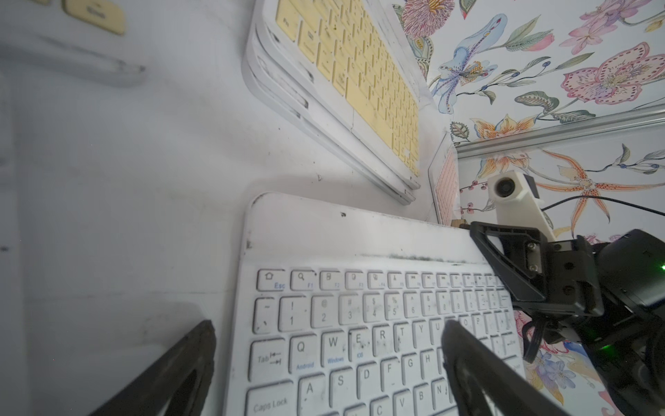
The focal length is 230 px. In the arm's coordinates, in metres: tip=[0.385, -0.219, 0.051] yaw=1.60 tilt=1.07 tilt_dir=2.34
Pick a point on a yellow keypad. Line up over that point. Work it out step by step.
Yellow keypad: pixel (331, 29)
Spot straight below the gripper: (300, 326)
Gap right in the image ≈ 0.031 m
Gap up in the image ≈ 0.171 m
Image right, in the arm's axes = (cos(yaw), sin(yaw)) = (cos(1.60), sin(1.60)) = (-0.029, 1.000)
Image up, in the arm's axes = (-sin(yaw), cos(yaw)) = (-1.000, -0.029)
Move = gap right * image right + gap up * image up = 0.031 * (-0.029, 1.000) + 0.171 * (-1.000, -0.029) = (-0.172, 0.026) m
Goal = tip + move = (0.385, -0.219) + (-0.172, 0.026) = (0.213, -0.193) m
Length of the move = sqrt((-0.172)^2 + 0.026^2) = 0.174 m
Lined up to begin with (within 0.02 m)? 0.174 >= 0.02, so no
